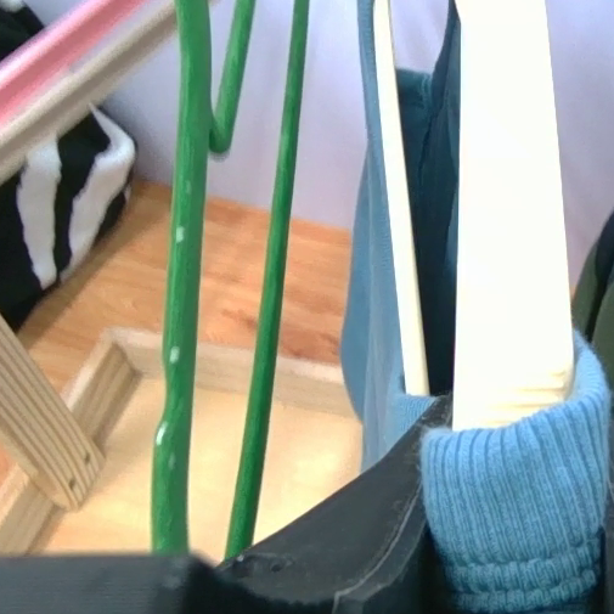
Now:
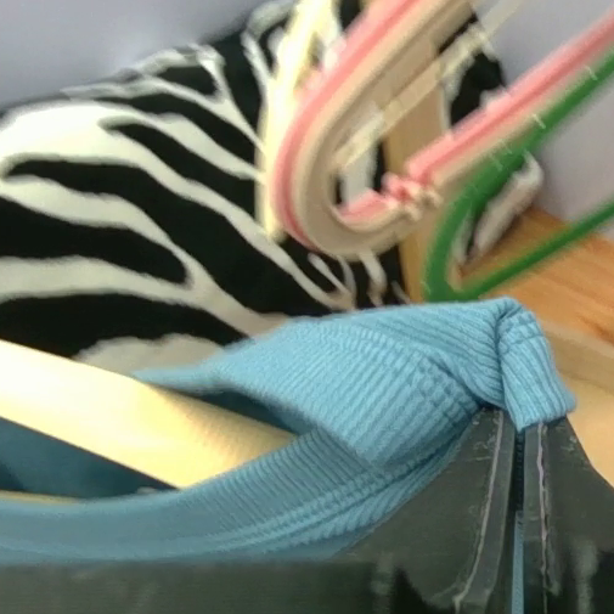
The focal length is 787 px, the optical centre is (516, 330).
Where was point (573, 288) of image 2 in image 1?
[208, 274]
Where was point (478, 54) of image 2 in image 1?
out of view
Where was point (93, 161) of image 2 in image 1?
out of view
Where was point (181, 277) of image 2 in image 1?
out of view
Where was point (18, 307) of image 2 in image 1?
out of view
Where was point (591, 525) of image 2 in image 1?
on the gripper
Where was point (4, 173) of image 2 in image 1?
out of view
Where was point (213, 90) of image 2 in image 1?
out of view
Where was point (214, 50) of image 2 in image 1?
out of view
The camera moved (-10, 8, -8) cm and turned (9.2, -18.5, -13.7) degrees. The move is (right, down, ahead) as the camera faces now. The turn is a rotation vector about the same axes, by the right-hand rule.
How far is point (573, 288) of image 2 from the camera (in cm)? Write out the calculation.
Same point in image 1: (208, 274)
Lens distortion: small
With the camera's turn undone = (208, 274) rotated by (-9.2, 18.5, 13.7) degrees = (481, 363)
Parallax in x = 481 - 573 = -92 px
Pixels from centre = 481 - 516 = -35 px
Depth = (focal length * move right - pixels from centre * move ahead) / parallax = (787 * (-10) - (-35) * (-8)) / (-92) = (-7870 - 280) / (-92) = -8150 / (-92) = 88.6 cm
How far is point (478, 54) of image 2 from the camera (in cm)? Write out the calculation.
Same point in image 1: out of view, so can't triangulate
Depth ≈ 85.2 cm
